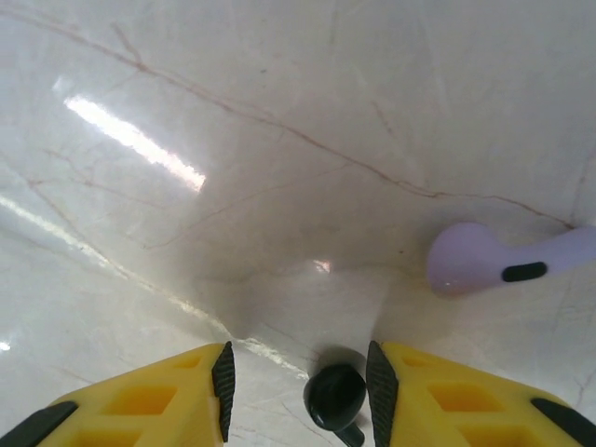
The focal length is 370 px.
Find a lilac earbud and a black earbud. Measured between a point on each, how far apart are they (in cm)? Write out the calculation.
Lilac earbud: at (468, 261), depth ≈ 6.4 cm
Black earbud: at (336, 391), depth ≈ 9.3 cm
Offset in the image plane ≈ 4.1 cm
Depth offset = 9.3 - 6.4 = 2.9 cm
Distance = sqrt(offset in the image plane^2 + depth offset^2) = sqrt(4.1^2 + 2.9^2) = 5.0 cm
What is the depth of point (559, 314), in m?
0.081
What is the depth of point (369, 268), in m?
0.081
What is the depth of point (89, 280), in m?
0.093
